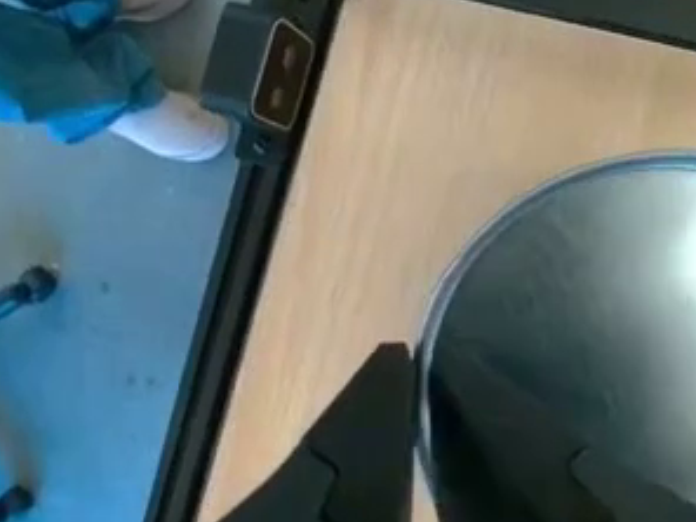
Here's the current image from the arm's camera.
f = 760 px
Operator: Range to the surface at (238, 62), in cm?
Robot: 31.0cm.
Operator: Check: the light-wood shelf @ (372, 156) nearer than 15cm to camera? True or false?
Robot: False.
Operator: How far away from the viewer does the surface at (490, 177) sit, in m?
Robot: 0.198m.
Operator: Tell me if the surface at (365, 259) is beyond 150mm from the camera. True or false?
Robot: True.
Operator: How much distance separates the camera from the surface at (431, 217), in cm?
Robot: 20.2cm.
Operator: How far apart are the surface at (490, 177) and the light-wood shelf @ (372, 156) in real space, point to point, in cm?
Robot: 3.2cm.
